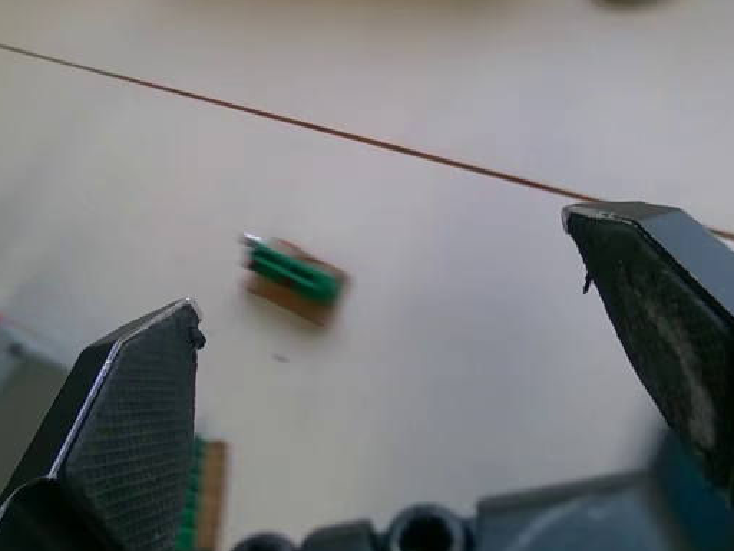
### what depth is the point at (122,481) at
About 7.1 cm from the camera.

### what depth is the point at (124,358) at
About 8.0 cm from the camera.

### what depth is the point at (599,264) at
About 9.5 cm from the camera.

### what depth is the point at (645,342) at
About 8.3 cm from the camera.

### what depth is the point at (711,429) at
About 7.0 cm from the camera.

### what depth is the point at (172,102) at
About 33.1 cm from the camera.

